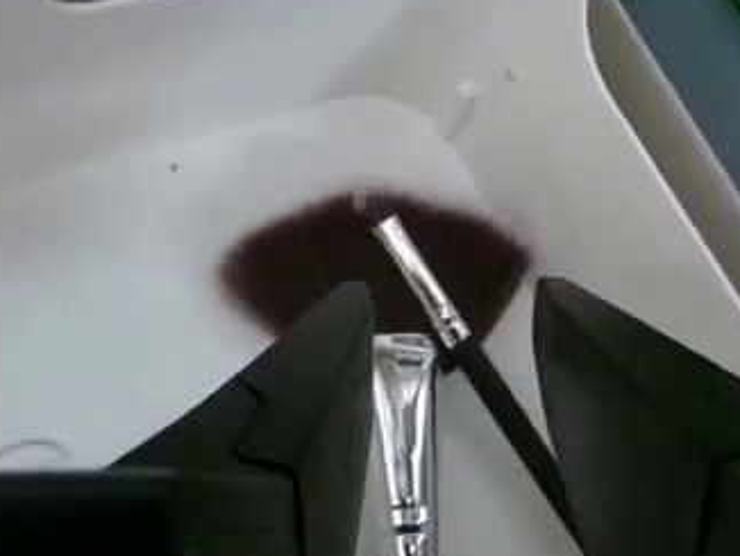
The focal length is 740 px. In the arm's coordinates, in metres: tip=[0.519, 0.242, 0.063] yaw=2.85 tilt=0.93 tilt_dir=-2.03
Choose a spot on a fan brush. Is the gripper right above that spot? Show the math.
Fan brush: at (366, 264)
Going straight down, the gripper lands at: (390, 420)
Error right in the image ≈ -0.006 m
Error up in the image ≈ 0.035 m
Image right, in the arm's axes = (cos(yaw), sin(yaw)) = (cos(2.85), sin(2.85)) = (-0.958, 0.287)
Image up, in the arm's axes = (-sin(yaw), cos(yaw)) = (-0.287, -0.958)
Move = error right × image right + error up × image up = -0.006 × (-0.958, 0.287) + 0.035 × (-0.287, -0.958) = (-0.004, -0.035) m
Target = tip + move = (0.519, 0.242) + (-0.004, -0.035) = (0.515, 0.207) m
Length of the move = √((-0.004)² + (-0.035)²) = 0.035 m
Lined up (within 0.02 m)? 0.035 ≥ 0.02, so no
